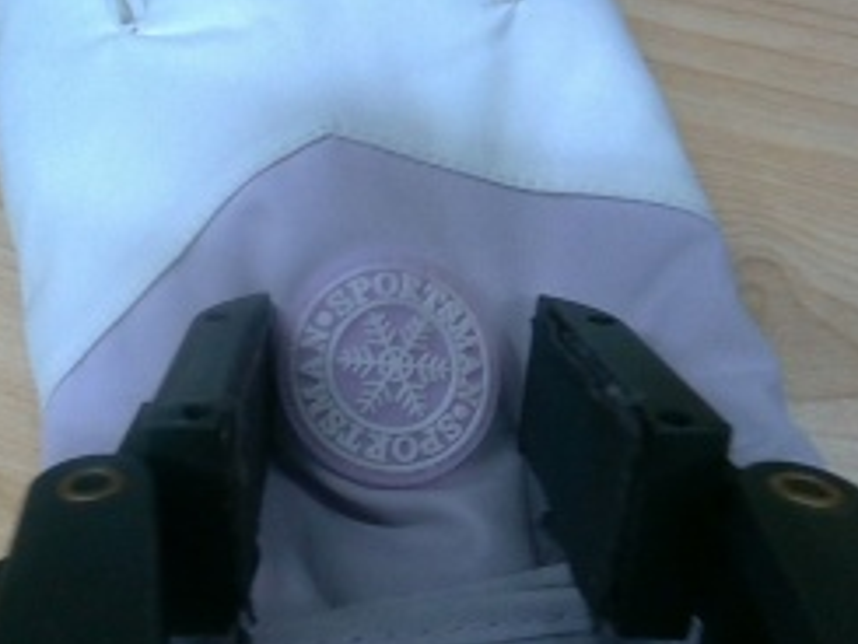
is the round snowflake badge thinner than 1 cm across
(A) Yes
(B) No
(B)
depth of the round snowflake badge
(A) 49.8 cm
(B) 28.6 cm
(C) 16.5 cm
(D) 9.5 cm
(D)
